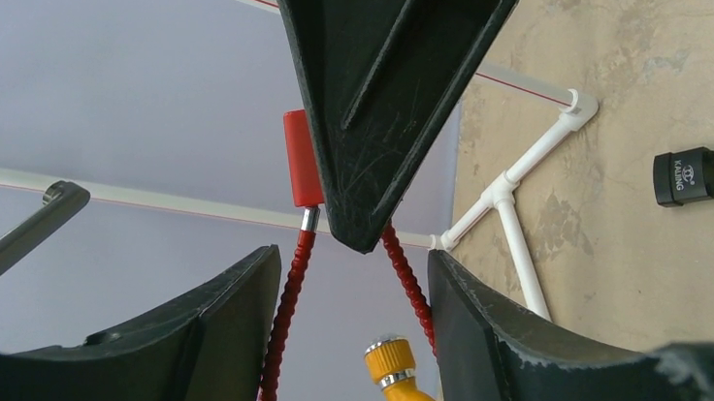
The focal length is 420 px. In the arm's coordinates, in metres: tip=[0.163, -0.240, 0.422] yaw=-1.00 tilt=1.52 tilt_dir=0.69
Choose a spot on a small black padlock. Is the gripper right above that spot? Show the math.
Small black padlock: pixel (687, 182)
Where the gripper would land: right of the image
Error right in the image ~ -0.064 m
Error up in the image ~ 0.174 m
Image right, in the arm's axes = (cos(yaw), sin(yaw)) = (cos(-1.00), sin(-1.00)) = (0.540, -0.841)
Image up, in the arm's axes = (-sin(yaw), cos(yaw)) = (0.841, 0.540)
Move = error right * image right + error up * image up = -0.064 * (0.540, -0.841) + 0.174 * (0.841, 0.540) = (0.112, 0.148) m
New position = tip + move = (0.163, -0.240) + (0.112, 0.148) = (0.275, -0.092) m
Length of the move = sqrt(0.112**2 + 0.148**2) = 0.186 m
Lined up (within 0.02 m)? 0.186 >= 0.02, so no
